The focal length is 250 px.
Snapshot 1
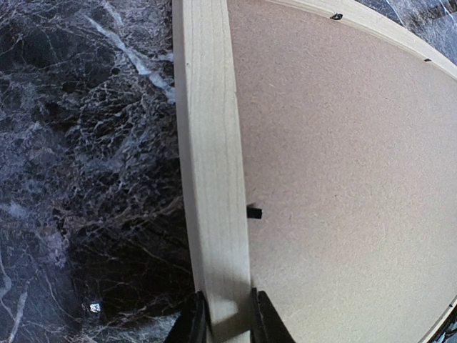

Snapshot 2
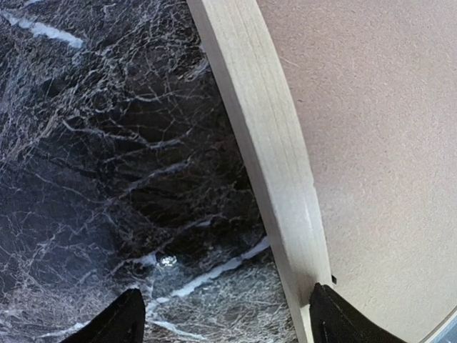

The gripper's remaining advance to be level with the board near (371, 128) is 4.7cm.
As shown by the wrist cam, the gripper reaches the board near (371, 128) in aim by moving up.
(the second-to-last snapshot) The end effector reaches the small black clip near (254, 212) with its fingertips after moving 1.1cm to the right, 2.9cm up and 2.5cm forward.
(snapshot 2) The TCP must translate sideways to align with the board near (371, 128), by 7.5cm to the right.
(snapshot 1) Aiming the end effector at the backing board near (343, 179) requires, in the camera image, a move up.
